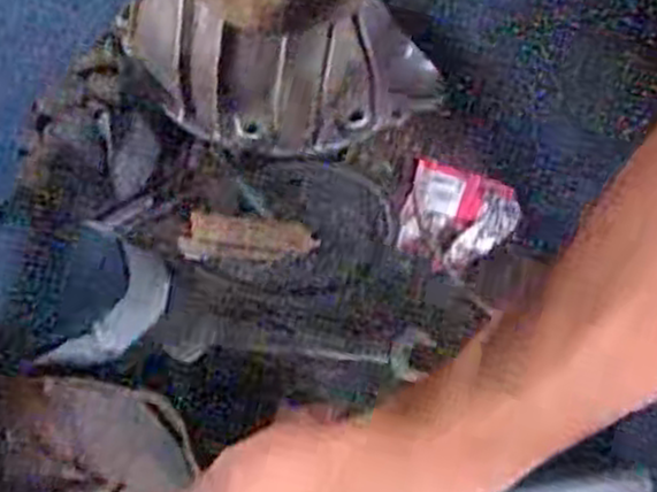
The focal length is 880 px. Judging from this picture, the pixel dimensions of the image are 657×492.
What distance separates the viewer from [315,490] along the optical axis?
0.326 meters

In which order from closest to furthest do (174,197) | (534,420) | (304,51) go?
1. (534,420)
2. (304,51)
3. (174,197)

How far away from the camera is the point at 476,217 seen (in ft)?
2.657

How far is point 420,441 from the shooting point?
0.302 meters

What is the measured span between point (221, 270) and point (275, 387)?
0.387 feet

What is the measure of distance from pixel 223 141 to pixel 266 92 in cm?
8.9

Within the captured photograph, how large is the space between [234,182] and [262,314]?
126 millimetres

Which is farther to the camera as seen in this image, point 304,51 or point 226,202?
point 226,202

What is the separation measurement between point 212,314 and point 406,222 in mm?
199

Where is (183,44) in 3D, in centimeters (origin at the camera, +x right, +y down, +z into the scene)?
(-12.4, -17.3, 75.6)

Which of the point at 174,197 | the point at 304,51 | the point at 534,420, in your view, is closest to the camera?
the point at 534,420

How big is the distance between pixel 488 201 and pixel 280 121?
20.7 centimetres

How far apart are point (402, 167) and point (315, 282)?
0.137 metres

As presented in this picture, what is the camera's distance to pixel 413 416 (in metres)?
0.307

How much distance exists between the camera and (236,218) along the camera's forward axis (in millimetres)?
820

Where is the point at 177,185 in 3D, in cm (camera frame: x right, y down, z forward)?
(-13.9, -5.6, 81.4)

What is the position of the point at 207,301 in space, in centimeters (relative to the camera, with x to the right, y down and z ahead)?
(-10.9, 5.1, 79.9)

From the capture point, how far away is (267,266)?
0.817 meters

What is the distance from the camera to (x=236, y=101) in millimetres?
759

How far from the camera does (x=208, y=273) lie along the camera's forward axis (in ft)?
2.643

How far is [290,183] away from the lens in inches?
32.79

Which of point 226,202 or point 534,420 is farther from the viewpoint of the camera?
point 226,202
